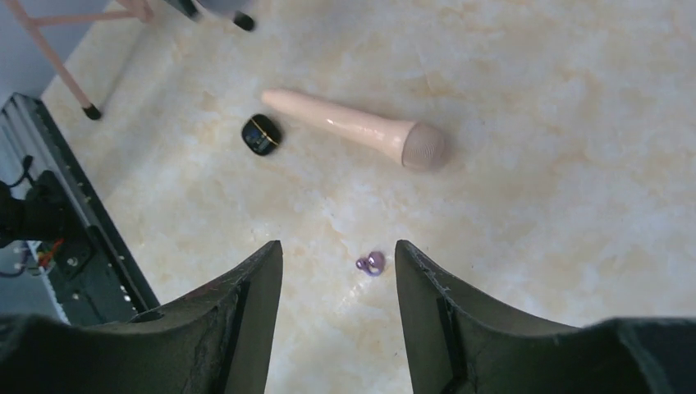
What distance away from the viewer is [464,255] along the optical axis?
1.193 feet

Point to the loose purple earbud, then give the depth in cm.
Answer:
(371,263), 39.4 cm

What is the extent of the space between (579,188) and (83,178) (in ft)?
2.340

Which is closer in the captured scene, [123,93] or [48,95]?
[123,93]

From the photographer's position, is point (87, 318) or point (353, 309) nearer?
point (353, 309)

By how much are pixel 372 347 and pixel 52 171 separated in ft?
2.035

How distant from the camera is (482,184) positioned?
367 mm

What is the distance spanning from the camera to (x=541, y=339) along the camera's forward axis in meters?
0.042

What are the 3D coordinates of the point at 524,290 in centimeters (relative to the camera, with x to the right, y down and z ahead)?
(17.0, 8.7, 34.0)

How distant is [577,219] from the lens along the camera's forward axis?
0.333m

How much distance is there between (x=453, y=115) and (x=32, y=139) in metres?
0.740

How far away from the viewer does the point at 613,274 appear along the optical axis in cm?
31.7

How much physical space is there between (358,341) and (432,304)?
33.0 cm

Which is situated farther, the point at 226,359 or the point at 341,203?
the point at 341,203

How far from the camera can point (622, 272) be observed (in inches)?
12.41

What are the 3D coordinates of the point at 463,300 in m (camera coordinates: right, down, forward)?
(0.028, 0.024, 0.085)

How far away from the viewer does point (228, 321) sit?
0.255 ft

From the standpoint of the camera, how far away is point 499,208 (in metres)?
0.358
